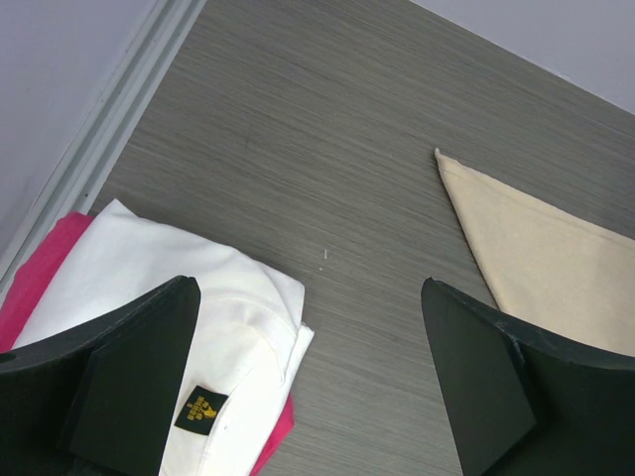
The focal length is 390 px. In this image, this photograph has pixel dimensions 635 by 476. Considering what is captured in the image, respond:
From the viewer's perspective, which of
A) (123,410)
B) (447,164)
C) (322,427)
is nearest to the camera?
(123,410)

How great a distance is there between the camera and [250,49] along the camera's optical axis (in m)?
0.463

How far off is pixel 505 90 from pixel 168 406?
1.846 feet

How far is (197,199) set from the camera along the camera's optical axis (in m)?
0.417

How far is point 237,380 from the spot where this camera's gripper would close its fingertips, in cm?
23.0

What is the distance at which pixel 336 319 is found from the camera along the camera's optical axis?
0.421m

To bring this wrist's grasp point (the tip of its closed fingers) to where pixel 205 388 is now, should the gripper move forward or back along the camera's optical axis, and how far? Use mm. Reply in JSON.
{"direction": "forward", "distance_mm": 188}

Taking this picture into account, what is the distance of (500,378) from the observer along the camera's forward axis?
88 millimetres

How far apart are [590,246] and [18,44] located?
65.0 centimetres

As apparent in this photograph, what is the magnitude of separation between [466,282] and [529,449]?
40.4 cm

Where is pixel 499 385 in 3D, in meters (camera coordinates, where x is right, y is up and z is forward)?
(0.042, -0.033, 0.089)

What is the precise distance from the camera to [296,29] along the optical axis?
0.479 meters

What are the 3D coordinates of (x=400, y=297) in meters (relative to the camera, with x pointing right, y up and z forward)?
(0.092, -0.065, 0.440)

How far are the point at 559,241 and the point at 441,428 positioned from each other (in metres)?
0.276

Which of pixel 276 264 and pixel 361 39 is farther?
pixel 361 39

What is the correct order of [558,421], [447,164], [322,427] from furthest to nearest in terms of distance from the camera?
[447,164] → [322,427] → [558,421]

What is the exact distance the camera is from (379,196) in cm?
45.8

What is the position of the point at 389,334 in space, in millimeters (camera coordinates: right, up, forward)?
(78, -104, 429)

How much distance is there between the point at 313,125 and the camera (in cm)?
45.9

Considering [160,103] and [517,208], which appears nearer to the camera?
[160,103]

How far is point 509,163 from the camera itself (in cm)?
50.2

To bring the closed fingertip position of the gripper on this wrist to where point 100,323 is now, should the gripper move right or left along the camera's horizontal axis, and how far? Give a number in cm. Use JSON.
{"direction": "left", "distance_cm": 5.0}

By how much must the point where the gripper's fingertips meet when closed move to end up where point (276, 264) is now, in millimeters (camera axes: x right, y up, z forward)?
(-42, -8, 271)

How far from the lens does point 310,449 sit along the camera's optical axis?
1.284 feet

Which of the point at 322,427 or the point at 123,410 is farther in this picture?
the point at 322,427

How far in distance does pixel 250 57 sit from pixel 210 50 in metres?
0.046

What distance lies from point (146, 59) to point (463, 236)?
0.439 m
